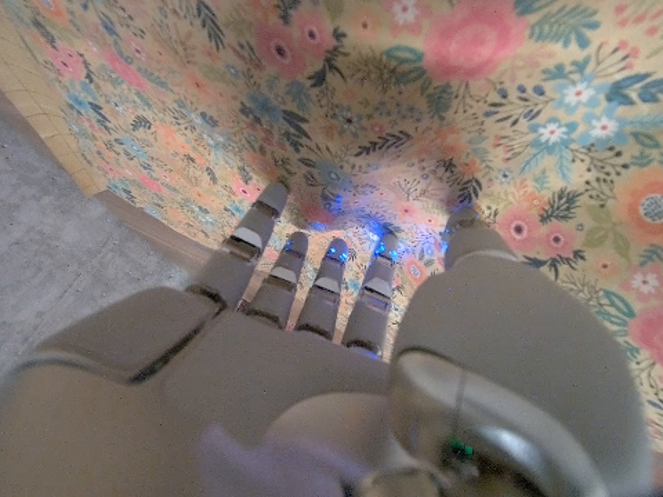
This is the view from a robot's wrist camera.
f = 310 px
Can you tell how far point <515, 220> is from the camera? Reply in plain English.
In this image, the depth of point <515, 220> is roughly 11.2 cm.
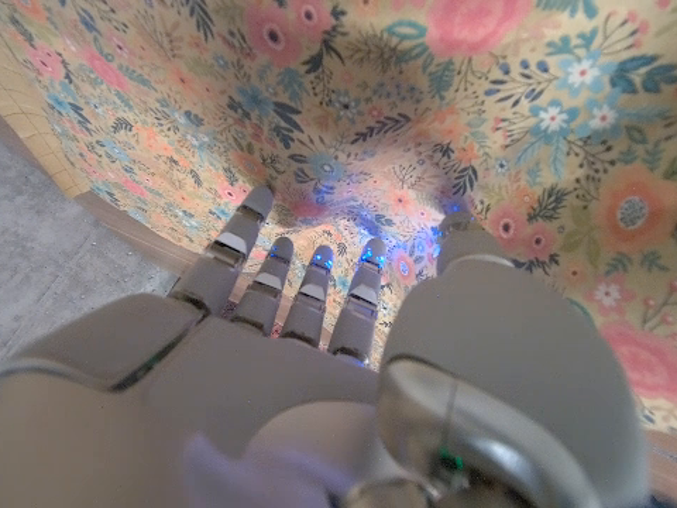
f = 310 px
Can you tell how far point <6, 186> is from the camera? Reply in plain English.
In this image, the depth of point <6, 186> is roughly 42.1 cm.
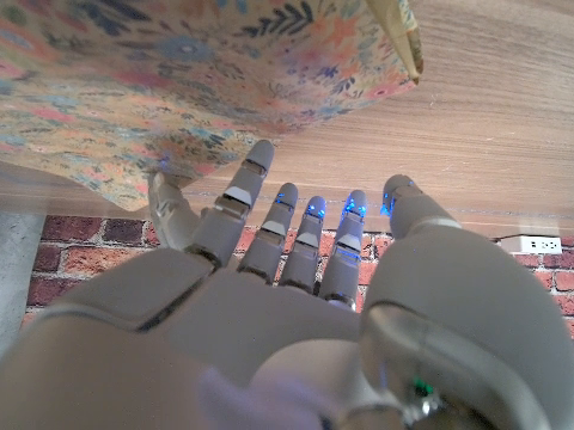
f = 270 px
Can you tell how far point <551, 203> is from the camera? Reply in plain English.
In this image, the depth of point <551, 203> is roughly 40.9 cm.
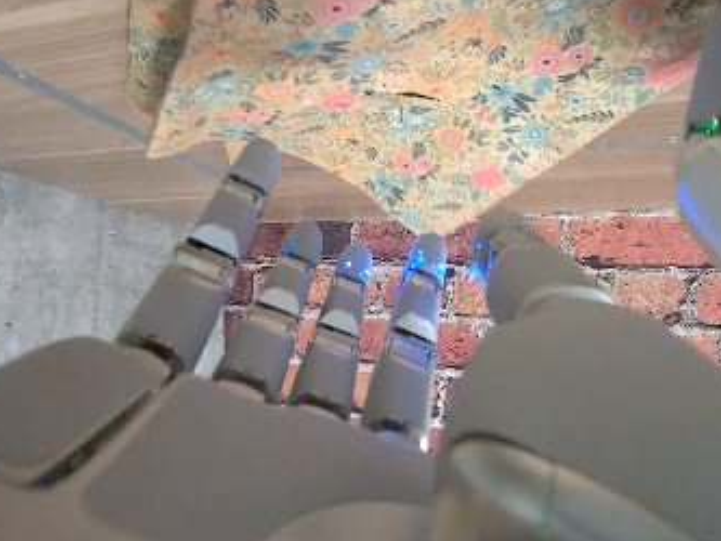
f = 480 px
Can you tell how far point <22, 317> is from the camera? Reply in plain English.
In this image, the depth of point <22, 317> is roughly 54.0 cm.
